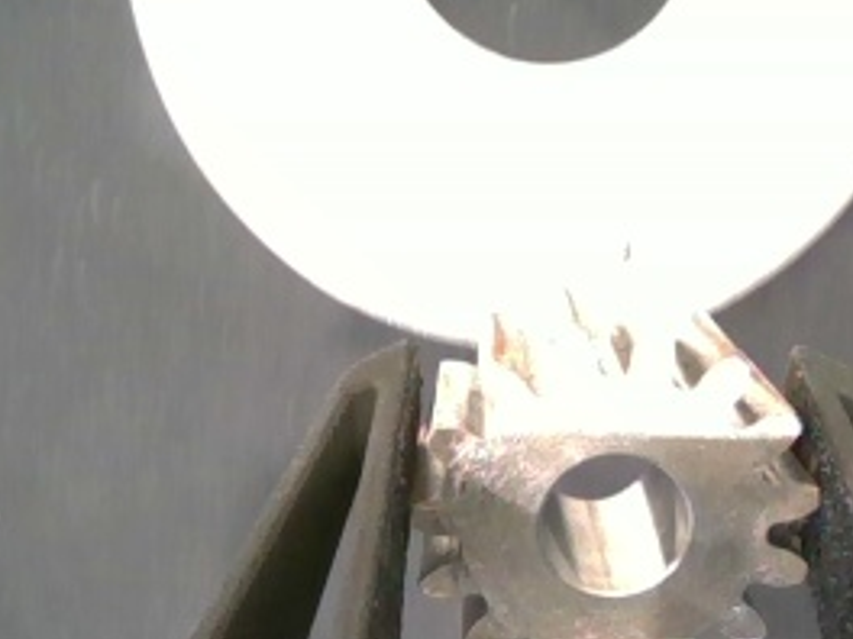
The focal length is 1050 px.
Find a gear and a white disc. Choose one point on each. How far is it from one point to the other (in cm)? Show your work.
Gear: pixel (634, 566), depth: about 11.4 cm
White disc: pixel (457, 175), depth: about 18.6 cm
Difference across the image: about 6.3 cm
Depth difference = 18.6 - 11.4 = 7.2 cm
Straight-line distance = sqrt(difference across the image^2 + depth difference^2) = sqrt(6.3^2 + 7.2^2) = 9.6 cm
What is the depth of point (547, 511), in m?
0.113
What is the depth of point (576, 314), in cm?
11.1
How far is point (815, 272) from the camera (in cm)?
19.6
